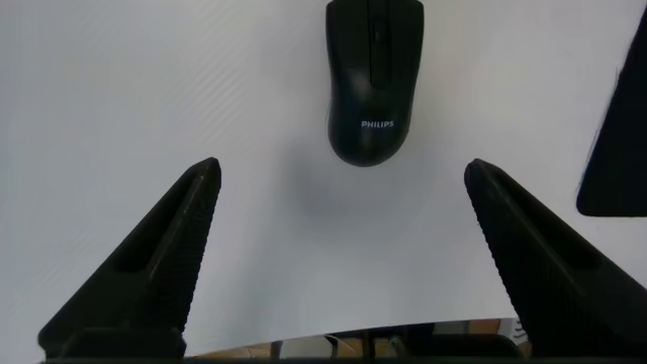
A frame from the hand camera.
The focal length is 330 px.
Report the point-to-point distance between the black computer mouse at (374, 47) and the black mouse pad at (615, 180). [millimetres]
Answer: 235 millimetres
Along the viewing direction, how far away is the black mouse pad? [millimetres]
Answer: 263 millimetres
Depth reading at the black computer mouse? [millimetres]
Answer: 187 millimetres
